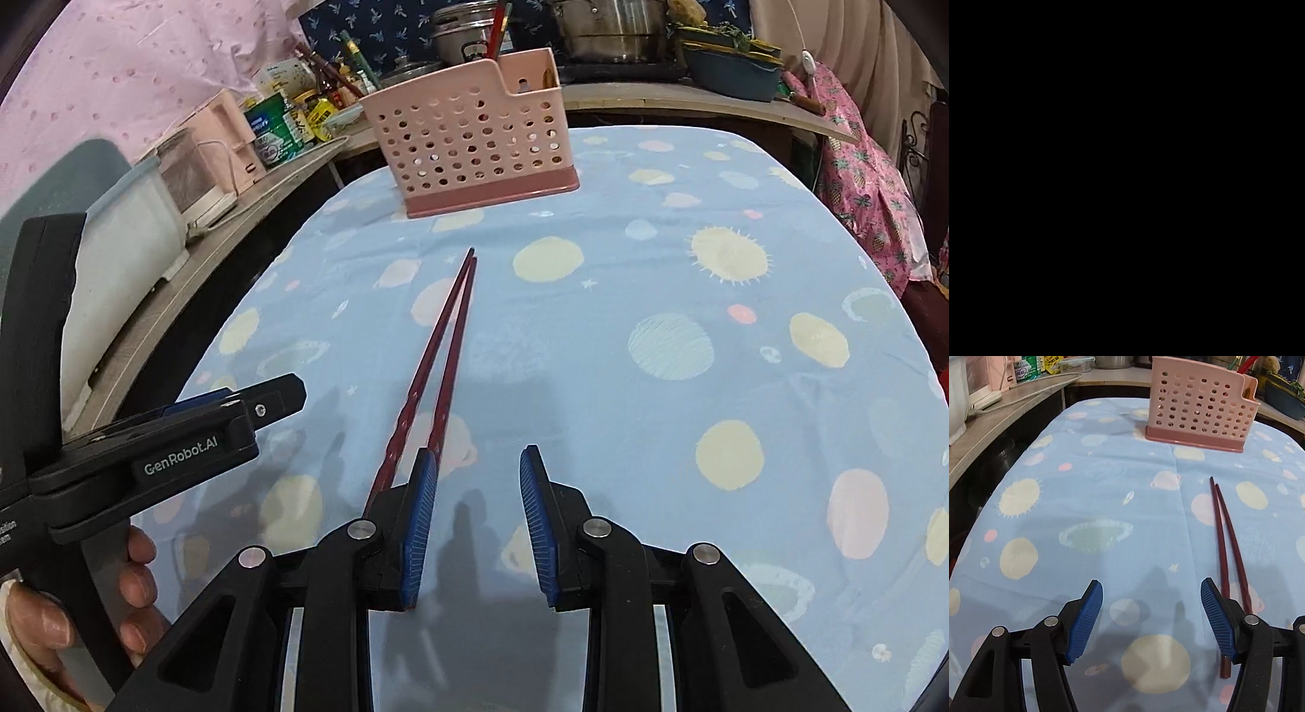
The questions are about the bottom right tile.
Query: Quick one: depth of the surface at x=1166, y=429?
a) 11.1 in
b) 20.7 in
c) 71.8 in
d) 38.5 in
Result: a)
Query: Quick one: depth of the desk located at x=1092, y=489?
a) 16.9 in
b) 9.1 in
Result: b)
Query: Quick one: depth of the surface at x=1160, y=688?
a) 1.1 in
b) 2.3 in
c) 0.6 in
d) 4.5 in
Result: d)
Query: Quick one: depth of the surface at x=1017, y=478?
a) 21.4 in
b) 9.8 in
Result: b)
Query: Quick one: depth of the surface at x=1043, y=614?
a) 9.2 in
b) 14.3 in
c) 5.9 in
Result: c)
Query: Quick one: depth of the surface at x=1111, y=676?
a) 3.0 in
b) 1.9 in
c) 4.8 in
Result: c)
Query: From where the camera stands, is the surface at x=1296, y=473 or the surface at x=1008, y=607 closer?
a) the surface at x=1008, y=607
b) the surface at x=1296, y=473
Result: a)
Query: Determine the distance from the desk located at x=1092, y=489 to the surface at x=1008, y=607.
a) 4.0 in
b) 6.4 in
Result: b)
